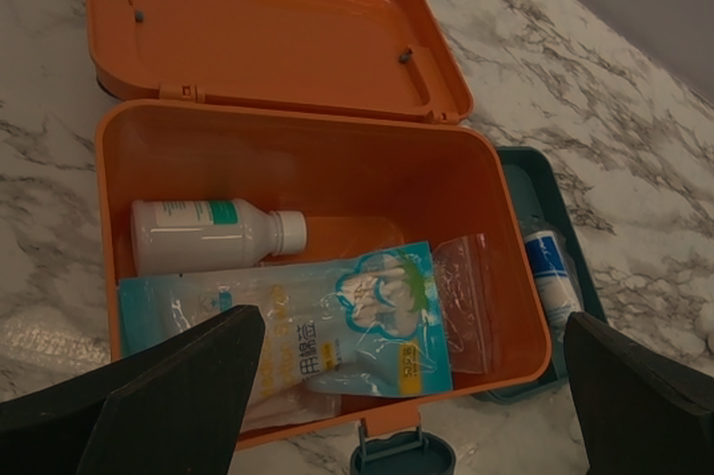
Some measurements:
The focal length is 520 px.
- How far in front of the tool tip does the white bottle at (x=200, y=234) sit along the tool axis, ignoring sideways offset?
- 12.1 centimetres
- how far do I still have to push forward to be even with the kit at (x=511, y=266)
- 12.0 centimetres
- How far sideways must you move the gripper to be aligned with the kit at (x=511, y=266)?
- 5.6 centimetres right
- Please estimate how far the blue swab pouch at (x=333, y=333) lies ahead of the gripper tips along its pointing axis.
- 8.0 centimetres
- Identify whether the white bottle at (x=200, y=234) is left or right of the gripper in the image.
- Left
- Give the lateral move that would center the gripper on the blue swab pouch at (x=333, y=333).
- 4.9 centimetres left
